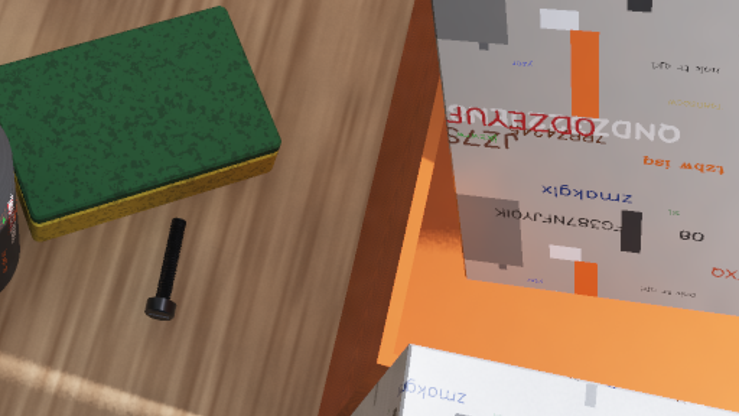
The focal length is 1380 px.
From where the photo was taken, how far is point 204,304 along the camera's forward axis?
0.53 meters

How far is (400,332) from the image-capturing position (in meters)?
0.54

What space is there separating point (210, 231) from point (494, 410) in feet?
0.73

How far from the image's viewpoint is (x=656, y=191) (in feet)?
1.36

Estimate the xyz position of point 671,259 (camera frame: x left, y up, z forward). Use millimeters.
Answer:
(-94, -16, 441)

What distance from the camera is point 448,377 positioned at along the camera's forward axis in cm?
34.1

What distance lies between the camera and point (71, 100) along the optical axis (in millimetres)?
518

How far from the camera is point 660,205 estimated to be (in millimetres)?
421

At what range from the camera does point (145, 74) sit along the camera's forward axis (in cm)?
52.8

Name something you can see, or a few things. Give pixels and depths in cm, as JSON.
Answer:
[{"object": "sponge", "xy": [132, 122], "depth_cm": 52.0}]

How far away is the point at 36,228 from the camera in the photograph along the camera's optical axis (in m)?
0.51

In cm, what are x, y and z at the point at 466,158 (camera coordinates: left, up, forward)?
(-3.0, 1.5, 42.5)
